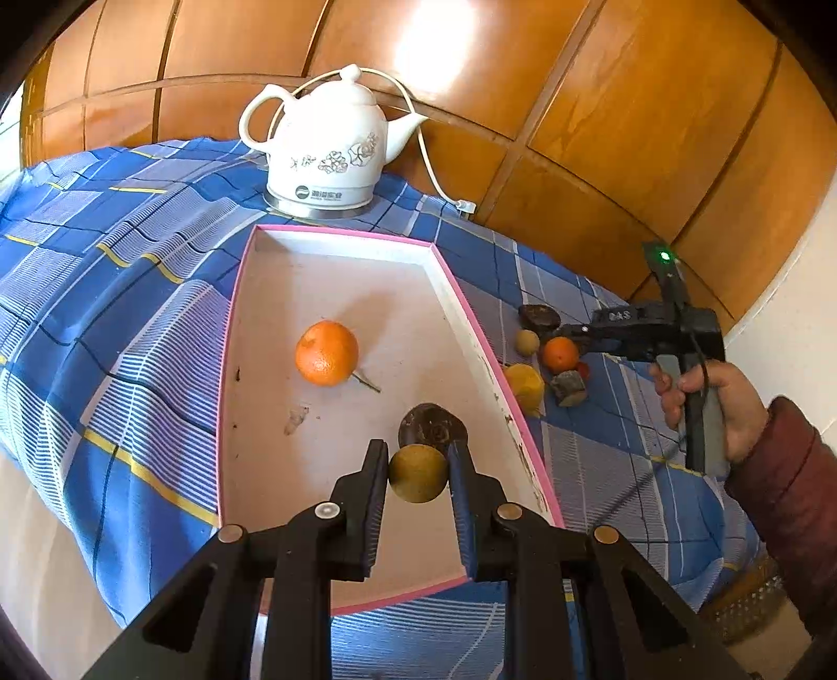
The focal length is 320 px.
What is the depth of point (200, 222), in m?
0.273
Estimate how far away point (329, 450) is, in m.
0.186
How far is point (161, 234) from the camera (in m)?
0.244
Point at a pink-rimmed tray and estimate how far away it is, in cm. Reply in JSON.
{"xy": [391, 289], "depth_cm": 30.3}
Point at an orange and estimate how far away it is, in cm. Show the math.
Pixel: (327, 348)
Edge pixels: (308, 380), (345, 327)
Span in the image = sqrt((345 - 308)^2 + (380 - 327)^2) = 65 px
Actual span ≈ 4.0 cm
Distance = focal length * actual span / span in the image = 320 * 4.0 / 65 = 19.7 cm
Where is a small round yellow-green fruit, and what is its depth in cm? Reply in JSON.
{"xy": [417, 466], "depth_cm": 10.5}
